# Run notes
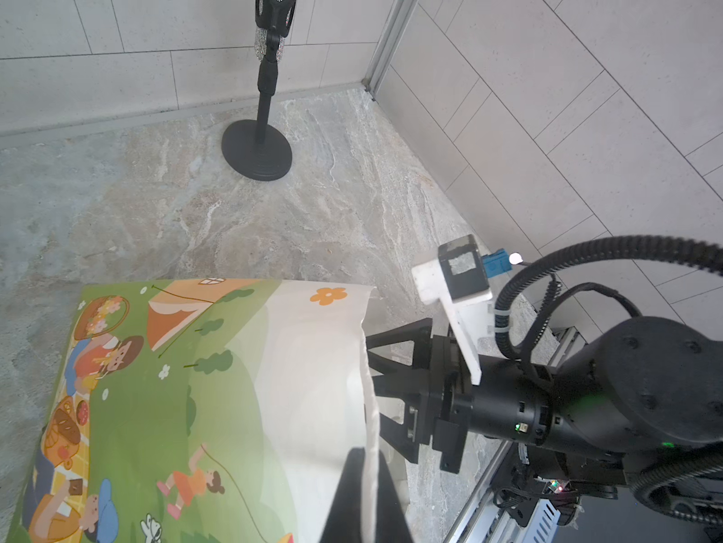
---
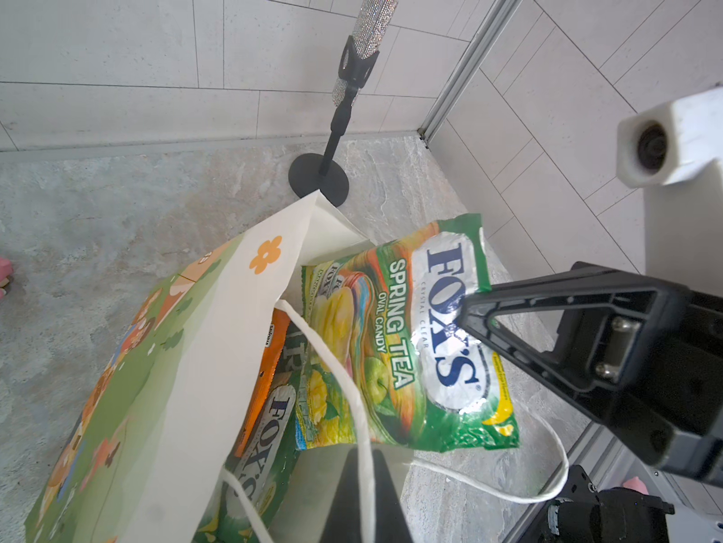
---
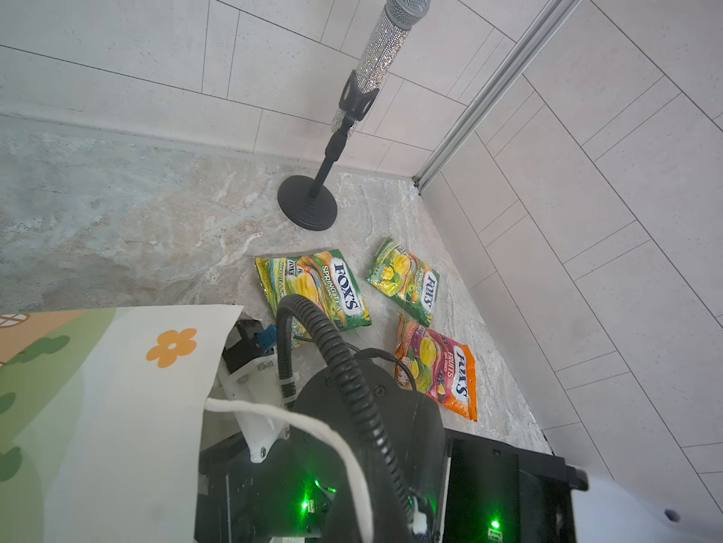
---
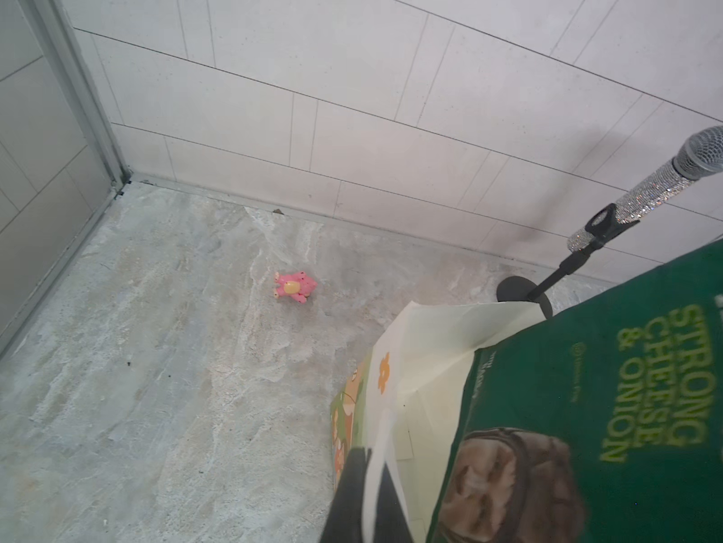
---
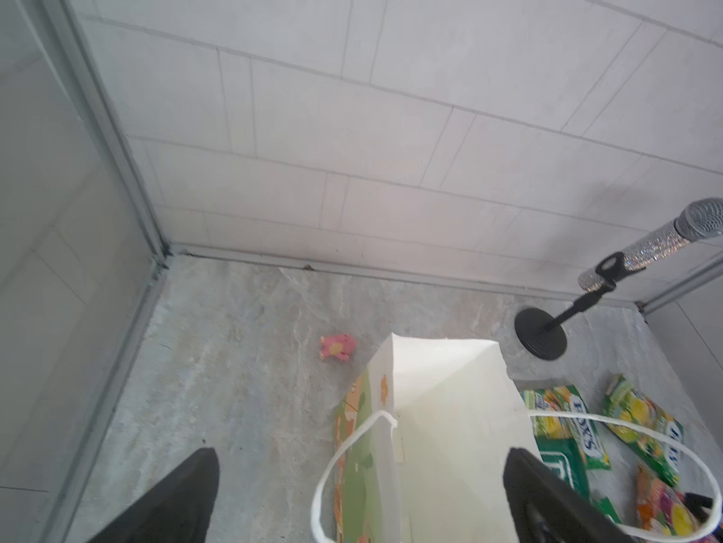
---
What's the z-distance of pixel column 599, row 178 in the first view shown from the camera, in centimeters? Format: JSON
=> {"value_cm": 54.5}
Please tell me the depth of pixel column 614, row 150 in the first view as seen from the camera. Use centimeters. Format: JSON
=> {"value_cm": 51.6}
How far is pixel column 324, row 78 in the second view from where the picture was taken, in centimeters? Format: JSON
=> {"value_cm": 55.8}
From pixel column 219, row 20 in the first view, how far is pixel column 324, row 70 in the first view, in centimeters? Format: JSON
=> {"value_cm": 24.5}
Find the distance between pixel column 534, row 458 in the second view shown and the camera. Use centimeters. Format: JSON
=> {"value_cm": 47.9}
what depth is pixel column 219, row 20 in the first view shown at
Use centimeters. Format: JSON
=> {"value_cm": 45.8}
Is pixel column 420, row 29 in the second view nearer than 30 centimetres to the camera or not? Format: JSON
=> {"value": false}
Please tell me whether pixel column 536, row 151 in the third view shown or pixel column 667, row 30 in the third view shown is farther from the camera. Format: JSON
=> {"value": "pixel column 536, row 151 in the third view shown"}
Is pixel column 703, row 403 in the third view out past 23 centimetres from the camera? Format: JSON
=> {"value": true}
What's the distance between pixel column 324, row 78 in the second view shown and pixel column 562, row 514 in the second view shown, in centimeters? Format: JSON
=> {"value_cm": 77.0}
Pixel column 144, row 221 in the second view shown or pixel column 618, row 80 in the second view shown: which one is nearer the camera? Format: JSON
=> {"value": "pixel column 144, row 221 in the second view shown"}
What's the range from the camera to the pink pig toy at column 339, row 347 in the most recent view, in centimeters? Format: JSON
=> {"value_cm": 50.5}
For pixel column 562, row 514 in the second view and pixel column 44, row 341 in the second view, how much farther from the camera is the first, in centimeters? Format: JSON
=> {"value_cm": 12.1}
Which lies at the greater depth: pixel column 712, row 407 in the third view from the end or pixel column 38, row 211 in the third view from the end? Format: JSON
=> {"value": "pixel column 712, row 407 in the third view from the end"}
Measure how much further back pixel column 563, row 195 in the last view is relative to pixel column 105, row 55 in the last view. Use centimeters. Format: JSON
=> {"value_cm": 17.5}
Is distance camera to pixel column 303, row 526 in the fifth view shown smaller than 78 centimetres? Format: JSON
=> {"value": true}
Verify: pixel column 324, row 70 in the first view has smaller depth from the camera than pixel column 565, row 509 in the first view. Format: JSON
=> {"value": false}
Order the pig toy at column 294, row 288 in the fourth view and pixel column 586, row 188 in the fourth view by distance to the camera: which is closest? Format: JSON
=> {"value": "pig toy at column 294, row 288 in the fourth view"}
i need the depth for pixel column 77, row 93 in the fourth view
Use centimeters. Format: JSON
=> {"value_cm": 44.0}
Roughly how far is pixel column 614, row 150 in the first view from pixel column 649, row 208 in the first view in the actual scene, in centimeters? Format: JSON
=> {"value_cm": 11.0}
